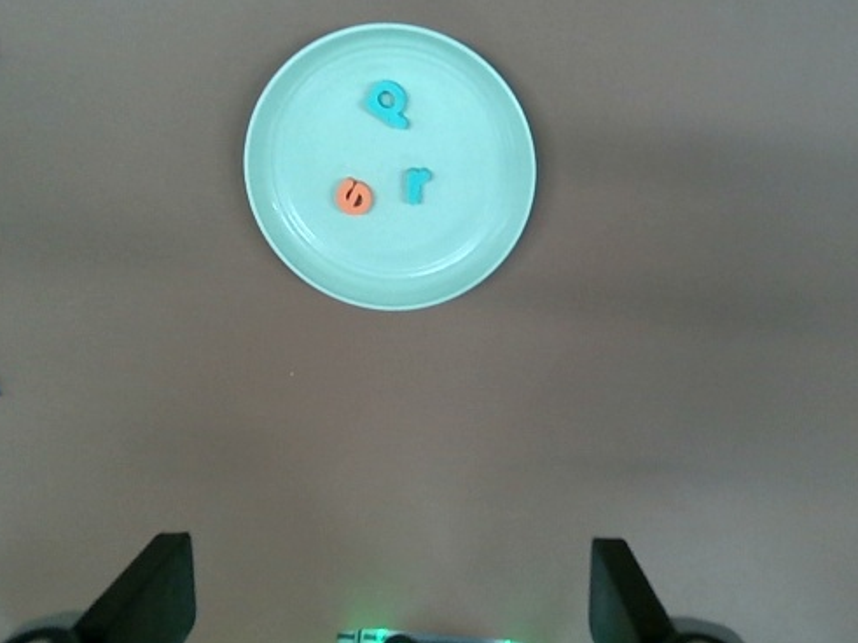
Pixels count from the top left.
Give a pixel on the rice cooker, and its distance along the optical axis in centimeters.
Rice cooker not visible.
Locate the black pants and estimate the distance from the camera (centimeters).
No black pants visible.
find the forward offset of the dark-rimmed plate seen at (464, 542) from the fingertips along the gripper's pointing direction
Can't see any dark-rimmed plate.
